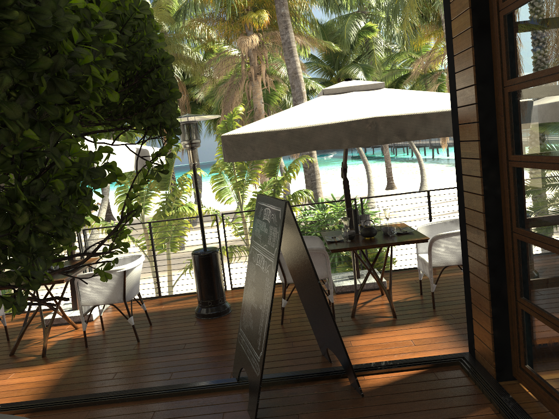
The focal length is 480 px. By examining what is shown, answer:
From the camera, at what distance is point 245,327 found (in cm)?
358

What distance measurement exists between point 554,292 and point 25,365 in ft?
14.4

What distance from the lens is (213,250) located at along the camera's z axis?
205 inches

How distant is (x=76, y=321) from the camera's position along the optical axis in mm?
5544

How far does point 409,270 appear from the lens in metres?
6.12

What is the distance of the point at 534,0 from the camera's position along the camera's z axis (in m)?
2.53

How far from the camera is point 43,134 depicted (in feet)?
1.80

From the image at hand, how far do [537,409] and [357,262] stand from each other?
2.95m

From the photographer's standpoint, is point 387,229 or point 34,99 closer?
point 34,99

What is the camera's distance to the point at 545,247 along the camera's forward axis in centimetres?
269

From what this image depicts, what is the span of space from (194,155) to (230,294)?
6.13 ft

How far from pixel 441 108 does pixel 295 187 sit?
44.8m

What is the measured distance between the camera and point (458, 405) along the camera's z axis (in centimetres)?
304

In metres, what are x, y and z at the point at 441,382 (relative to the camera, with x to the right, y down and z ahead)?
(1.12, 1.26, 3.35)

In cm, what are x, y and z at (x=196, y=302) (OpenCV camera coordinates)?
(-100, 123, 581)

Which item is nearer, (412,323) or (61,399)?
(61,399)

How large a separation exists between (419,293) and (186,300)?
274 cm

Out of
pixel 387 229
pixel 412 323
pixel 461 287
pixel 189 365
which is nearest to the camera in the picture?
pixel 189 365

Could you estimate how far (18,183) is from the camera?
1.98 feet

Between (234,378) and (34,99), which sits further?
(234,378)

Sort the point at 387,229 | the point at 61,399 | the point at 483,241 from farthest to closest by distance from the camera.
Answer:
the point at 387,229 → the point at 61,399 → the point at 483,241

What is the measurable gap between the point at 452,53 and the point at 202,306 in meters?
3.51

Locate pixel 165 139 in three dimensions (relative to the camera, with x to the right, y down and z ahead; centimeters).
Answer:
(-445, -238, 1893)
